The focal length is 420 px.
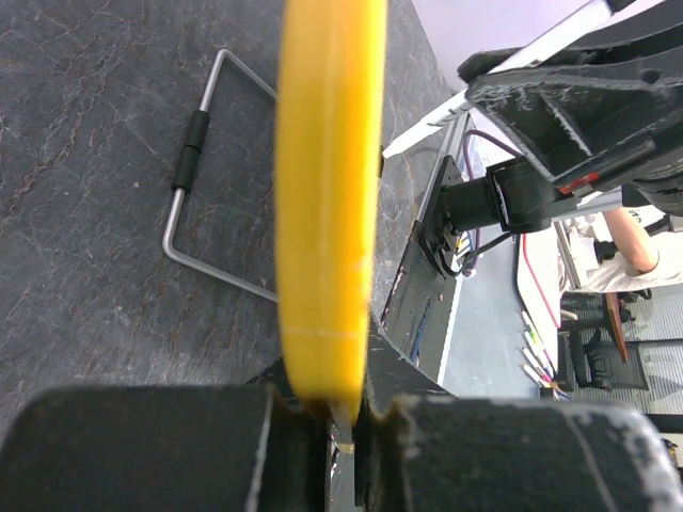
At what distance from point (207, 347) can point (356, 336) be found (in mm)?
191

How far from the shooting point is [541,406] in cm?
3.2

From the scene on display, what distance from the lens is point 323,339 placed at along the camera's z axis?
61 millimetres

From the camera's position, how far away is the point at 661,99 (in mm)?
199

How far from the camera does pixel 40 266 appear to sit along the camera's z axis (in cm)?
17.3

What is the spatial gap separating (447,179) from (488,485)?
0.578 m

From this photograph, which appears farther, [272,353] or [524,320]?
[524,320]

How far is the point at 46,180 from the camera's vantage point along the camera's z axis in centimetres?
18.1

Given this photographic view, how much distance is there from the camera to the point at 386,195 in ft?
1.455

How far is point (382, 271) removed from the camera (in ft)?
1.335

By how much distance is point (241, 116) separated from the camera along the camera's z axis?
28.6 cm

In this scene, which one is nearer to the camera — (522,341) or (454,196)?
(454,196)

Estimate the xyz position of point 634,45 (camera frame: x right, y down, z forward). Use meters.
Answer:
(0.139, -0.103, 0.201)

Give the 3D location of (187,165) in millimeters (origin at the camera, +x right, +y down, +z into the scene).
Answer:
(-92, -52, 239)

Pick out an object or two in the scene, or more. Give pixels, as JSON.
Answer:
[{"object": "bent metal wire stand", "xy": [173, 220]}]

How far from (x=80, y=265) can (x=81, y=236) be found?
1.3 cm

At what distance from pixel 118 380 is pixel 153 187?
0.325 ft

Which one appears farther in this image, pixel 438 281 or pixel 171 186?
pixel 438 281
